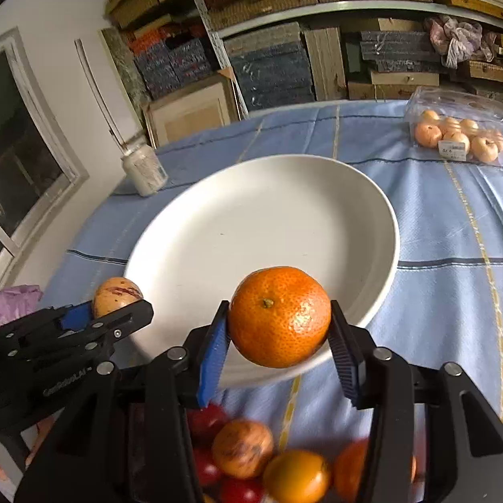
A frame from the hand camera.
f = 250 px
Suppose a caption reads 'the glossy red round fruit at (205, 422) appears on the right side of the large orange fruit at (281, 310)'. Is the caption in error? yes
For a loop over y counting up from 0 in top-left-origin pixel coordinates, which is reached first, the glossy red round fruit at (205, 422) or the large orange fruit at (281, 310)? the large orange fruit
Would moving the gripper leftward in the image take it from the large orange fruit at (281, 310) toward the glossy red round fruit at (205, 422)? yes
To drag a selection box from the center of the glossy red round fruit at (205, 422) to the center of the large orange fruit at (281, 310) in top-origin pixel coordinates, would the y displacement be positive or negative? negative
